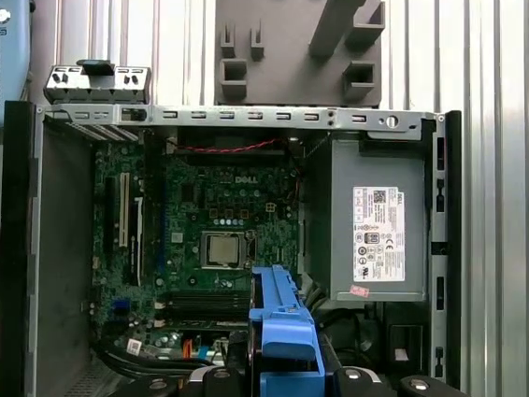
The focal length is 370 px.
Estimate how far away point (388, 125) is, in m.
0.291
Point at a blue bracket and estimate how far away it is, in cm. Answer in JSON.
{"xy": [292, 395], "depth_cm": 11.9}
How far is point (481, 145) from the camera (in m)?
0.469
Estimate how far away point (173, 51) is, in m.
0.461
